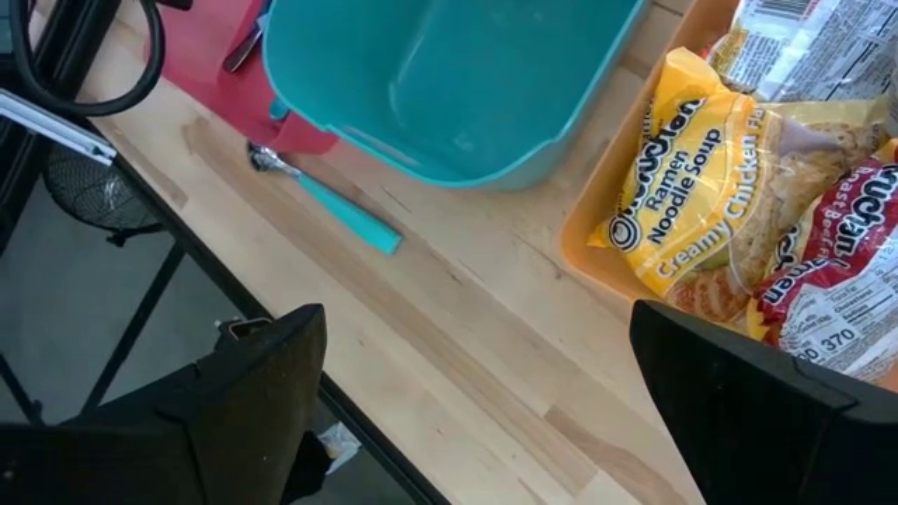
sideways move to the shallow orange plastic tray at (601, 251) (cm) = right by 8.4
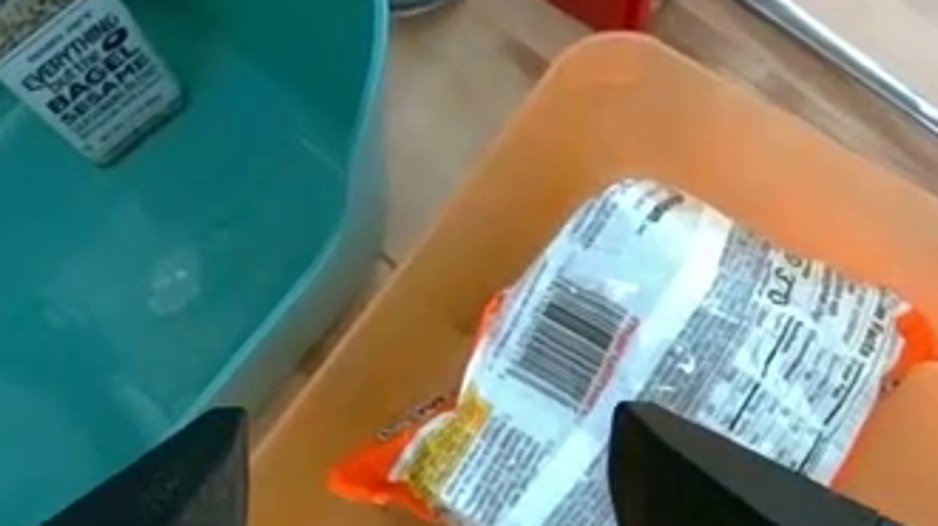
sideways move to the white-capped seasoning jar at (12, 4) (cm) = left by 10.4
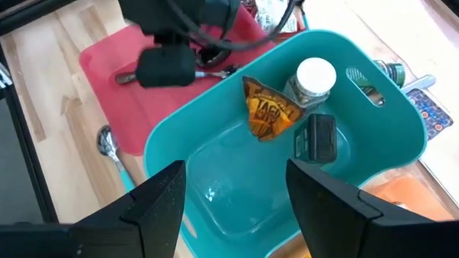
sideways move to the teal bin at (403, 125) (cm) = right by 19.4
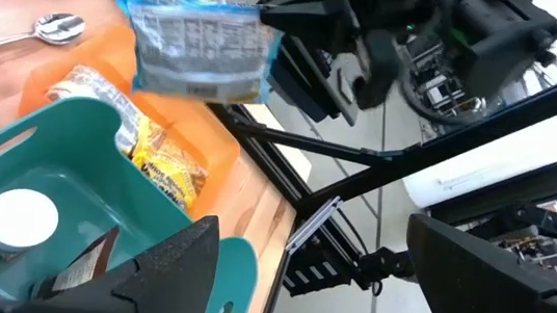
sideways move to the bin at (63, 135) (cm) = left by 23.4
